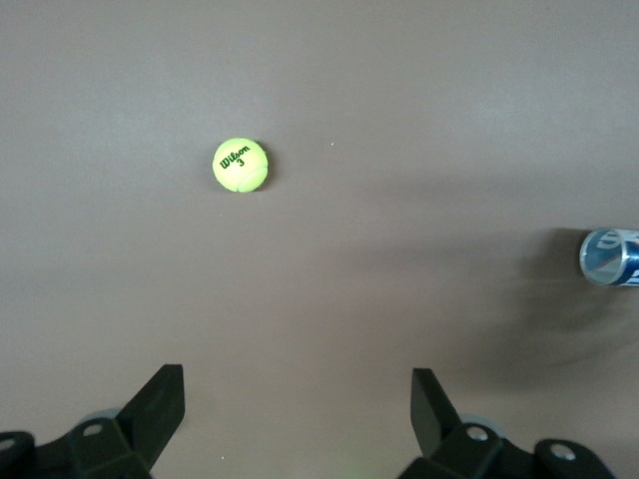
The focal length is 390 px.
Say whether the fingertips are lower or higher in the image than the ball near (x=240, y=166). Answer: lower
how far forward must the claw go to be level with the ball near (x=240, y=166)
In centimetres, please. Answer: 32
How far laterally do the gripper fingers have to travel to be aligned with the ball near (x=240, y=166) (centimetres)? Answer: 9 left
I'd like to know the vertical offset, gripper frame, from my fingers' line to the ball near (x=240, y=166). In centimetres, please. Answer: 13 up
